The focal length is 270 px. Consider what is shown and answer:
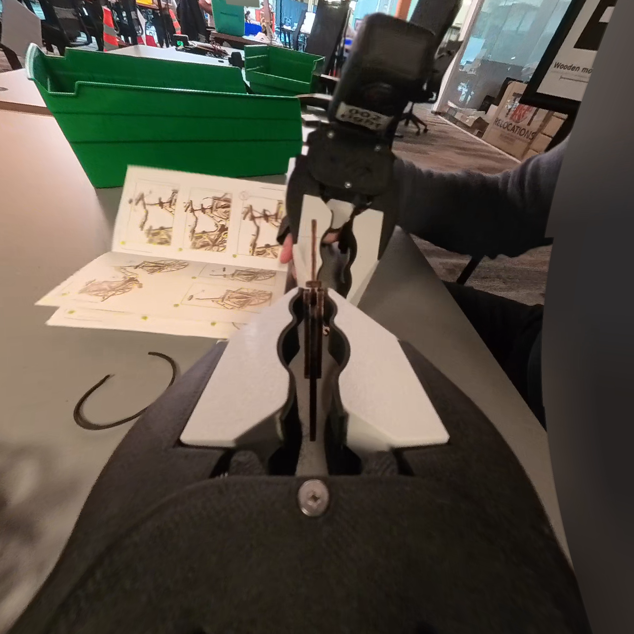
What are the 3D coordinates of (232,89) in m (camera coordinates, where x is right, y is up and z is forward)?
(-0.151, 0.407, 0.475)

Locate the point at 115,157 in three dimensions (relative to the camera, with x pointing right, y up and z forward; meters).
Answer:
(-0.234, 0.185, 0.308)

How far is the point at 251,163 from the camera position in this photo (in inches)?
15.59

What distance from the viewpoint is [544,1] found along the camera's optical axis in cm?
370.9

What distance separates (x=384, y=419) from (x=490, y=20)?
22.933ft

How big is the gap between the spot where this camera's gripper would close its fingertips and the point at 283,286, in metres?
0.098

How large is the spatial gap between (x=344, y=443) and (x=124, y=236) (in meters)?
0.267

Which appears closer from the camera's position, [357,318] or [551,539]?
[551,539]

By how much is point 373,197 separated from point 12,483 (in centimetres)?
28.1

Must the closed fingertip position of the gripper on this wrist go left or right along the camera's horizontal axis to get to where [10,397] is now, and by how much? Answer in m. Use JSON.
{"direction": "left", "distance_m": 0.177}

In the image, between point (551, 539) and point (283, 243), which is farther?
point (283, 243)

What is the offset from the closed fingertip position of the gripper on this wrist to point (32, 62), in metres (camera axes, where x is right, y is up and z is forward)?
(-0.305, 0.257, 0.133)

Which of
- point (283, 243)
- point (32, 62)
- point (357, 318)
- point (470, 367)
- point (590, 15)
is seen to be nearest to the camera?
point (357, 318)

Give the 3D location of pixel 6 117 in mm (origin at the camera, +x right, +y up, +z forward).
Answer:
(-501, 322, 430)

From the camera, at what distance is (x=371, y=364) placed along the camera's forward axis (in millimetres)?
86

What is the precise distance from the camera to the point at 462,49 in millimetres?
4636

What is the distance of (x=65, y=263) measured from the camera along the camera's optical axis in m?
0.232

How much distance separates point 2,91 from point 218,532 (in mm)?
841

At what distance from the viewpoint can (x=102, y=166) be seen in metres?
0.309

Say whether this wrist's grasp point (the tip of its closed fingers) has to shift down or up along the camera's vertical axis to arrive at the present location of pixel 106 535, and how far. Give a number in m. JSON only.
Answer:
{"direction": "down", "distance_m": 0.055}

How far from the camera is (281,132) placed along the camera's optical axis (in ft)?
1.250

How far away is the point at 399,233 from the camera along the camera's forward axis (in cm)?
36.0

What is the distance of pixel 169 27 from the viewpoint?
14.337 ft

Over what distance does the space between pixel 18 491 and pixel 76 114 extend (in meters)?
0.332

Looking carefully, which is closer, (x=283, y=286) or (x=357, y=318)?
(x=357, y=318)

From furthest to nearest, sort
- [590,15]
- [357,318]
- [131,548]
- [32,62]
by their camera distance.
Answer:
1. [590,15]
2. [32,62]
3. [357,318]
4. [131,548]

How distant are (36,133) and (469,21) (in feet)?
21.530
